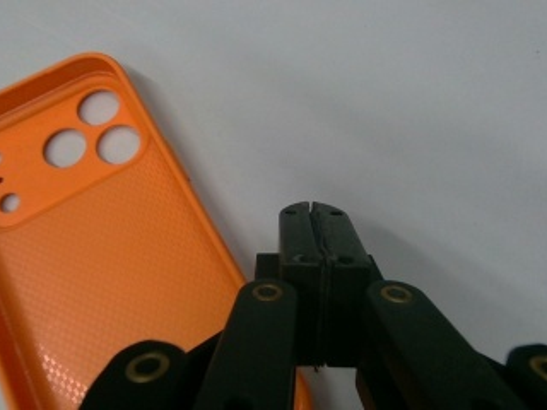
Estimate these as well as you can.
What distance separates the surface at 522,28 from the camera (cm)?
15.5 cm
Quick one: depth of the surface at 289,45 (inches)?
6.1 in
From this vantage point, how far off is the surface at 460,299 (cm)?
12.0 cm
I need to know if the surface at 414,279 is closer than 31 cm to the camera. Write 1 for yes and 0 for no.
1
